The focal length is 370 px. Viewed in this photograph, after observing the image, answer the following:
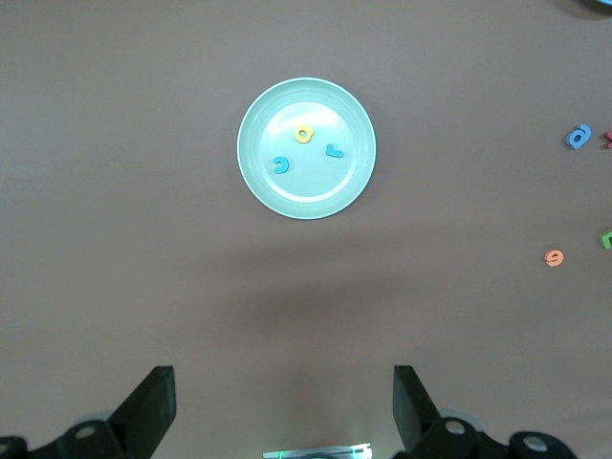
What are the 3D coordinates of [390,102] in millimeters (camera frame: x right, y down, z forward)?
(119, -190, 536)

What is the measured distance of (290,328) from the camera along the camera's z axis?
1.993ft

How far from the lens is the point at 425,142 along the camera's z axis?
0.548m

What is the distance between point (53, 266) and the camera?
0.587 m

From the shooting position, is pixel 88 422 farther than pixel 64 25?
No

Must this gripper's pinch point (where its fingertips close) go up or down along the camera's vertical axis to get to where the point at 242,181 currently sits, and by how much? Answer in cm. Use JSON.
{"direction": "up", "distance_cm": 14.1}

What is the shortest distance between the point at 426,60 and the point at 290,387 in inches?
21.92

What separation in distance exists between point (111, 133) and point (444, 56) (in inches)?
19.54

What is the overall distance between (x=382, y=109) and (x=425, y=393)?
481 mm

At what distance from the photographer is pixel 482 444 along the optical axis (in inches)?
3.97

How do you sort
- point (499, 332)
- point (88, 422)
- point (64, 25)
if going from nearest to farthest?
point (88, 422) → point (64, 25) → point (499, 332)

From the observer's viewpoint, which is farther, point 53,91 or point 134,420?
point 53,91

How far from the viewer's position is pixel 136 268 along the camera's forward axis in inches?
23.12

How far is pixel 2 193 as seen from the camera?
563mm

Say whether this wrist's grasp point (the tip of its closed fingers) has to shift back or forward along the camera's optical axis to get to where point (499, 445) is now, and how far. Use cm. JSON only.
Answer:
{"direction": "back", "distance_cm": 6.0}

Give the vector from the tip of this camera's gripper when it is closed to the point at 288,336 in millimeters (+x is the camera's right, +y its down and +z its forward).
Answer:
(-24, 106, 446)

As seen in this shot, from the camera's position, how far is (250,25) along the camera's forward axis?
0.515 m

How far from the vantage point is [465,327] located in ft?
1.990

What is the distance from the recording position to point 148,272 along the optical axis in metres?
0.588

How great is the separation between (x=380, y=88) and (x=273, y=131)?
0.166 metres

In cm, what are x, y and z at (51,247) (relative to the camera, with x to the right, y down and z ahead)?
(-40.7, 2.1, 58.1)

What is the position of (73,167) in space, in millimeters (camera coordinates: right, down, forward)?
(-356, -100, 555)

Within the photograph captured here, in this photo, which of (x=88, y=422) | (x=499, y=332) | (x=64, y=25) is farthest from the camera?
(x=499, y=332)

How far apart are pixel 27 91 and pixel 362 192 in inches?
20.16

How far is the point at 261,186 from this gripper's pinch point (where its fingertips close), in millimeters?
408

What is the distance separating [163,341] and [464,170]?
55.1 centimetres

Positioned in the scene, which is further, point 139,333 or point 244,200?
point 139,333
